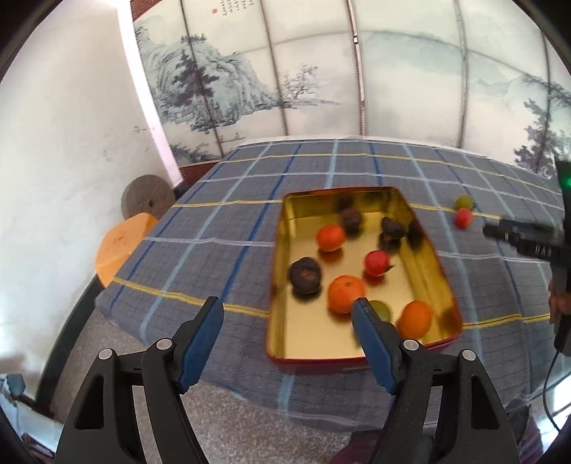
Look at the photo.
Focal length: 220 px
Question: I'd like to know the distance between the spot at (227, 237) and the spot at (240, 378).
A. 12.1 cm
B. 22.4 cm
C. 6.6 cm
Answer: B. 22.4 cm

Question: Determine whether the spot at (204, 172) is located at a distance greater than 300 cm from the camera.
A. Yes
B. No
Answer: B. No

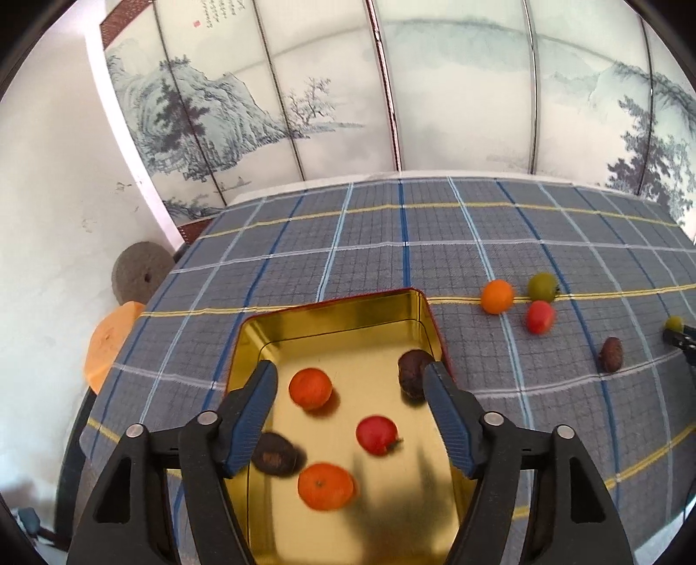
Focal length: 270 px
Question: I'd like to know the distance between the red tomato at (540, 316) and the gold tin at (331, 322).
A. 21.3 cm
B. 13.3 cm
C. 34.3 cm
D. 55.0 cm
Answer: A. 21.3 cm

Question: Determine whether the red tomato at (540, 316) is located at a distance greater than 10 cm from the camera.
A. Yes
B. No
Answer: A. Yes

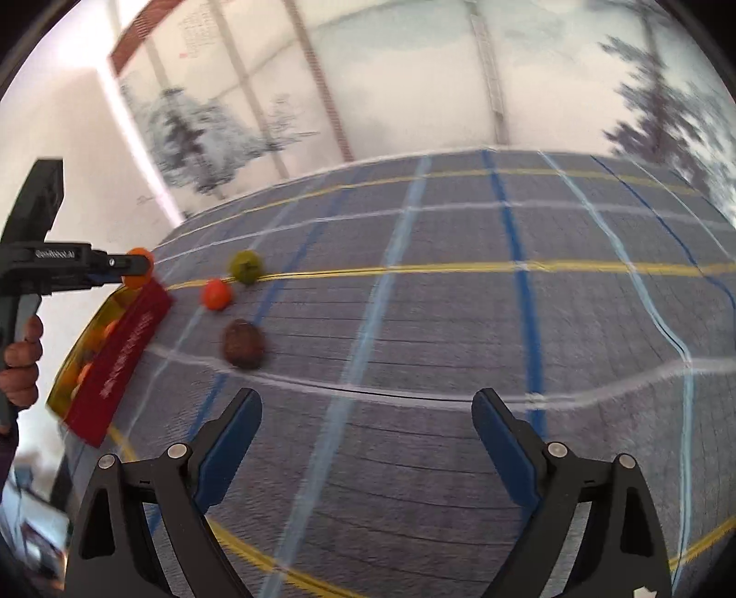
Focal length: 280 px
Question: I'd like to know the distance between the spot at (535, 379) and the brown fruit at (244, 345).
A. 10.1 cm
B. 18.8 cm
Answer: B. 18.8 cm

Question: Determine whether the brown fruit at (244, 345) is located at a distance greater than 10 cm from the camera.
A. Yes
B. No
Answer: A. Yes

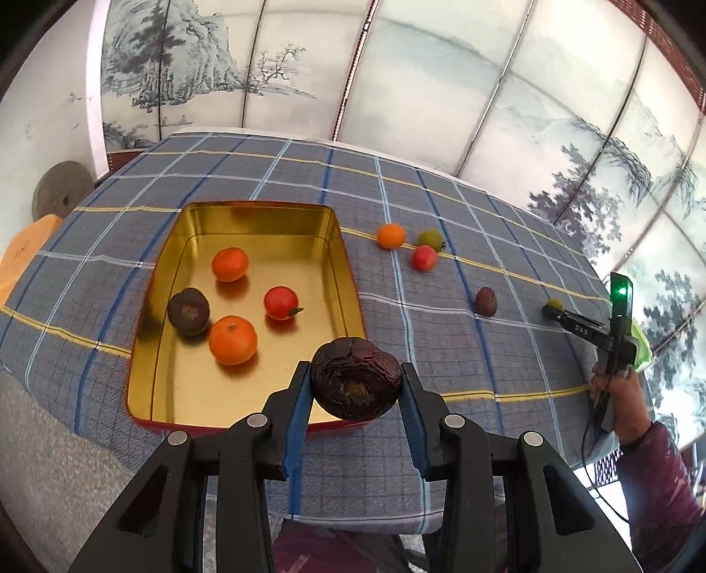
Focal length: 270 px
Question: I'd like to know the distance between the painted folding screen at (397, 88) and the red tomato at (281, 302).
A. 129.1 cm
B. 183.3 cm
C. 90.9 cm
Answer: C. 90.9 cm

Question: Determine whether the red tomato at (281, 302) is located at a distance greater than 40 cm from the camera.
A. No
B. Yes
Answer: A. No

